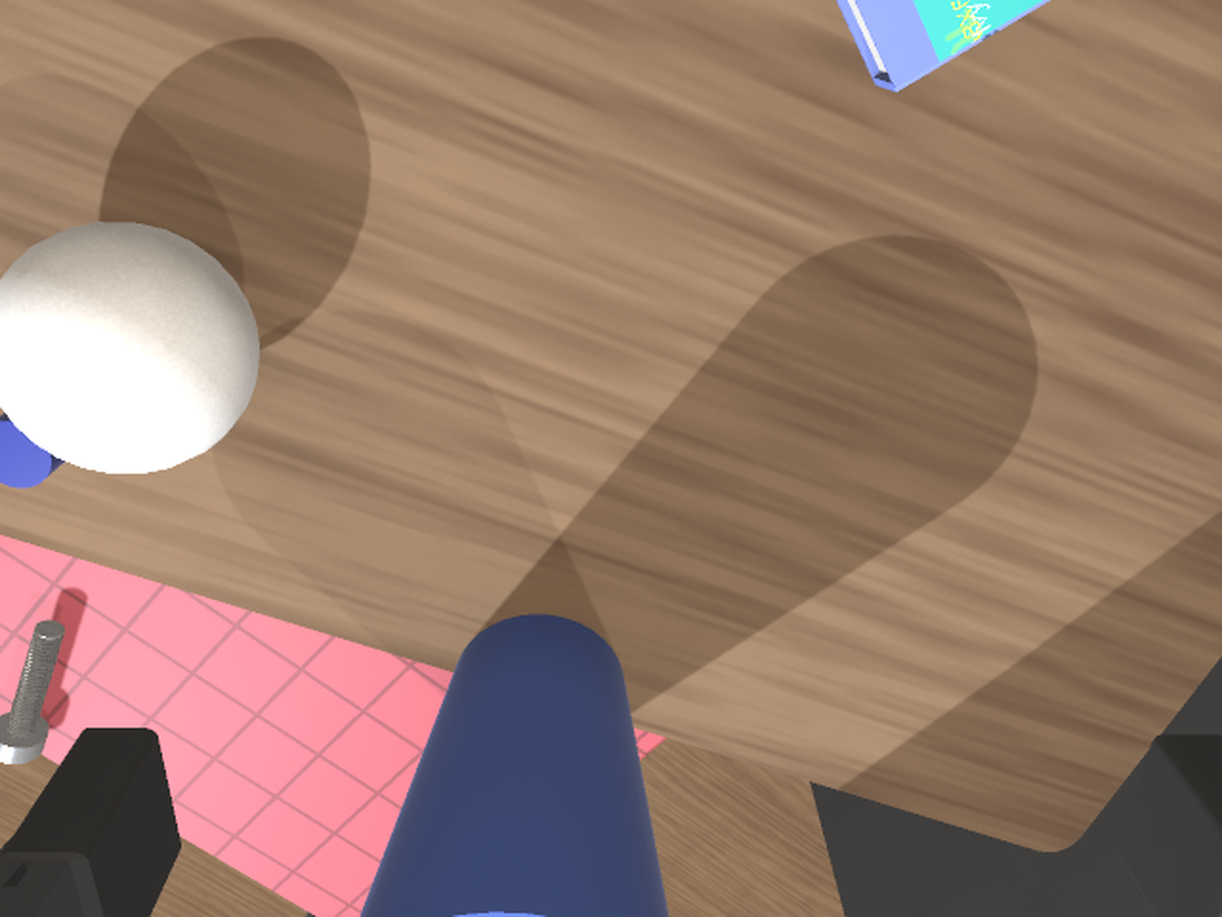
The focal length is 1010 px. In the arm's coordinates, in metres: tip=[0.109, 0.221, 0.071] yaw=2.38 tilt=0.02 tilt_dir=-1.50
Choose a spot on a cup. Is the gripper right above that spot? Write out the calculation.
Cup: at (526, 788)
Where the gripper would land: (628, 342)
Gap right in the image ≈ -0.022 m
Gap up in the image ≈ -0.076 m
Image right, in the arm's axes = (cos(yaw), sin(yaw)) = (cos(2.38), sin(2.38)) = (-0.724, 0.690)
Image up, in the arm's axes = (-sin(yaw), cos(yaw)) = (-0.690, -0.724)
Move = gap right × image right + gap up × image up = -0.022 × (-0.724, 0.690) + (-0.076) × (-0.690, -0.724) = (0.068, 0.040) m
Target = tip + move = (0.109, 0.221) + (0.068, 0.040) = (0.177, 0.261) m
Length of the move = √(0.068² + 0.040²) = 0.079 m
Lined up (within 0.02 m)? 0.079 ≥ 0.02, so no
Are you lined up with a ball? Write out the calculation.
Ball: at (125, 348)
Where the gripper would land: (628, 342)
Gap right in the image ≈ -0.104 m
Gap up in the image ≈ 0.014 m
Image right, in the arm's axes = (cos(yaw), sin(yaw)) = (cos(2.38), sin(2.38)) = (-0.724, 0.690)
Image up, in the arm's axes = (-sin(yaw), cos(yaw)) = (-0.690, -0.724)
Move = gap right × image right + gap up × image up = -0.104 × (-0.724, 0.690) + 0.014 × (-0.690, -0.724) = (0.066, -0.082) m
Target = tip + move = (0.109, 0.221) + (0.066, -0.082) = (0.175, 0.139) m
Length of the move = √(0.066² + (-0.082)²) = 0.105 m
Lined up (within 0.02 m)? 0.105 ≥ 0.02, so no
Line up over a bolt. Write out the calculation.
Bolt: at (29, 698)
Where the gripper would land: (628, 342)
Gap right in the image ≈ -0.171 m
Gap up in the image ≈ -0.109 m
Image right, in the arm's axes = (cos(yaw), sin(yaw)) = (cos(2.38), sin(2.38)) = (-0.724, 0.690)
Image up, in the arm's axes = (-sin(yaw), cos(yaw)) = (-0.690, -0.724)
Move = gap right × image right + gap up × image up = -0.171 × (-0.724, 0.690) + (-0.109) × (-0.690, -0.724) = (0.199, -0.039) m
Target = tip + move = (0.109, 0.221) + (0.199, -0.039) = (0.308, 0.182) m
Length of the move = √(0.199² + (-0.039)²) = 0.203 m
Already lined up (within 0.02 m)? 0.203 ≥ 0.02, so no
